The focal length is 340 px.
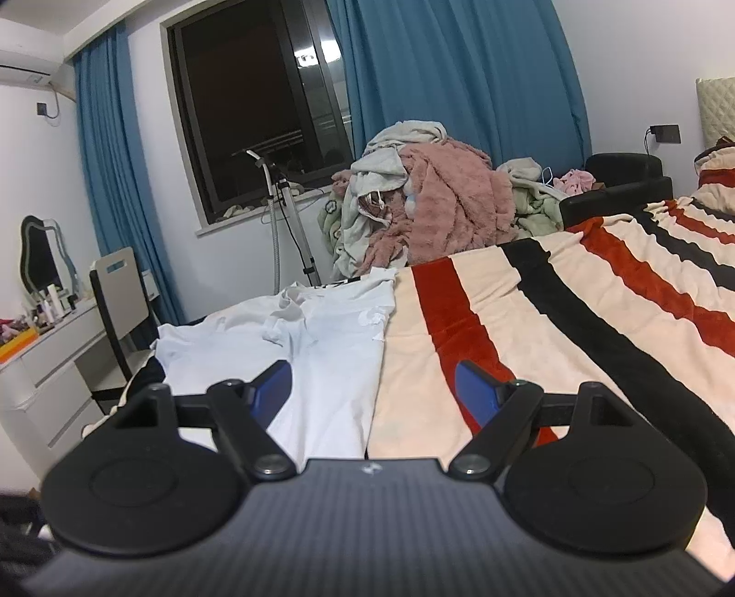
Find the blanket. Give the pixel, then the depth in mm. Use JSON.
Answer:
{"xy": [574, 321], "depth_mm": 460}

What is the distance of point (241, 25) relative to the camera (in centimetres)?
152.4

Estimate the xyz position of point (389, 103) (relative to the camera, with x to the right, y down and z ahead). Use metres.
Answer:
(0.083, -0.942, 1.594)

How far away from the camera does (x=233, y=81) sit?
1.650 m

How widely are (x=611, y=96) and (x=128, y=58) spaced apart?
287.5 cm

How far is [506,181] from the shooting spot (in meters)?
1.276

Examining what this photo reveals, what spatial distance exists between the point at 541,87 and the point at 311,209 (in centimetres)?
150.5

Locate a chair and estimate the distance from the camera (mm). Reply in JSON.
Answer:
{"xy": [122, 302], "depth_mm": 1201}

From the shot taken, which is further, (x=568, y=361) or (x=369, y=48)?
(x=369, y=48)

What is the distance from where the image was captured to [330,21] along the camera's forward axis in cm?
156.4

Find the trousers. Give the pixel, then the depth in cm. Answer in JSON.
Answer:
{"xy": [320, 348], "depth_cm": 53.3}

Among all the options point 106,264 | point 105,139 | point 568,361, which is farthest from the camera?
point 105,139

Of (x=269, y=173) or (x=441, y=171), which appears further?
(x=269, y=173)

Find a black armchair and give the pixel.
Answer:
(620, 183)

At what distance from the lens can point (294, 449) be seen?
0.328m

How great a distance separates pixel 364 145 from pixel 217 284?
1167 millimetres

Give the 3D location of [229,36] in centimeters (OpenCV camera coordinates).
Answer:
(-89.0, -152.9, 154.0)

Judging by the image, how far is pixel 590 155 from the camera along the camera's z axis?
1.680m

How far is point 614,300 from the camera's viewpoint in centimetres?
46.8

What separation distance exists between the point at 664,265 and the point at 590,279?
0.590 feet

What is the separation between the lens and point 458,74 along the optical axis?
5.125ft
